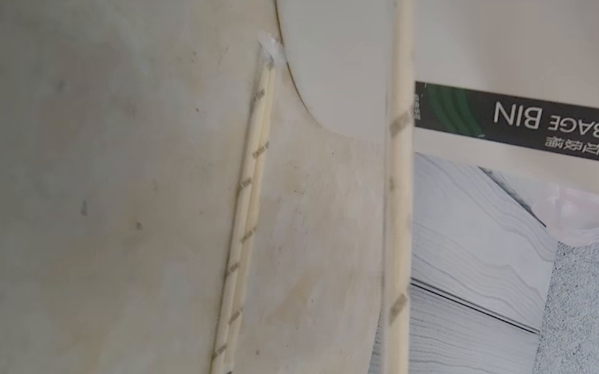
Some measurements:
[request] Let me know the depth of the spot at pixel (212, 38).
[reply] 17.3 centimeters
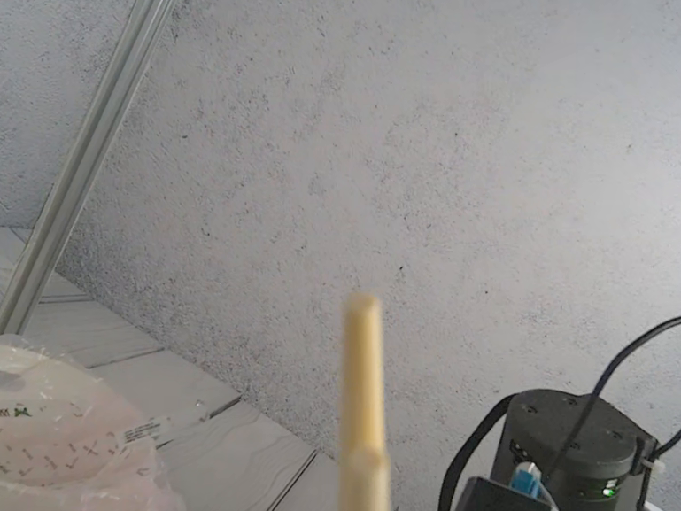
[request] Let me know the depth of the spot at pixel (113, 128).
[reply] 81.9 centimeters
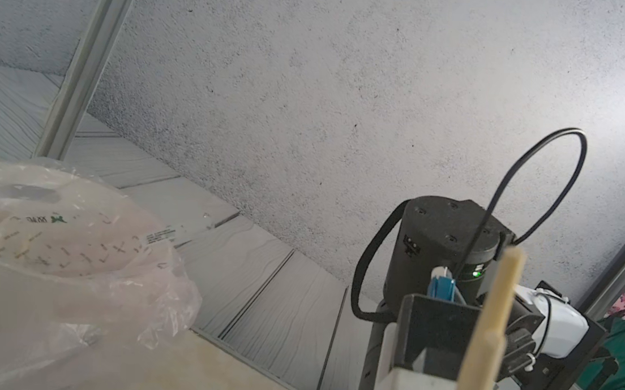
[request] Let me know the depth of the spot at pixel (58, 331).
[reply] 34.9 centimeters
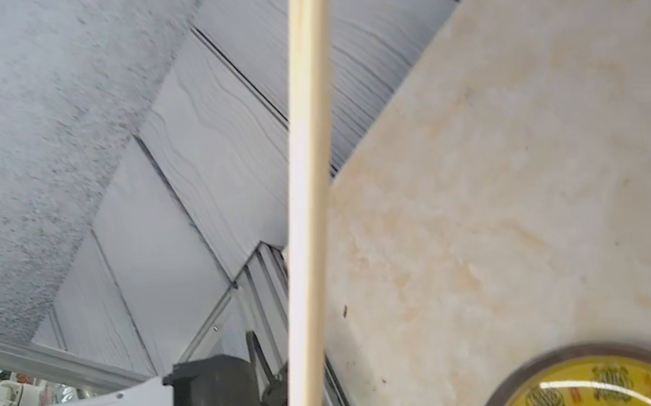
[request] Let me know the depth of the spot at pixel (546, 62).
[reply] 43.7 centimeters
